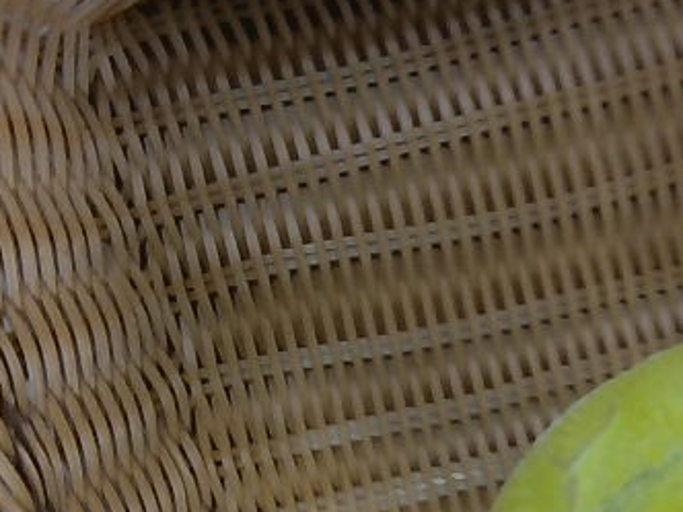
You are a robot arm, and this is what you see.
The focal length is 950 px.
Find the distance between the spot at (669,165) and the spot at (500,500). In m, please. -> 0.13
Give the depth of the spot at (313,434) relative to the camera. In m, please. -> 0.26
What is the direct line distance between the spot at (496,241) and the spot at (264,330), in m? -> 0.07
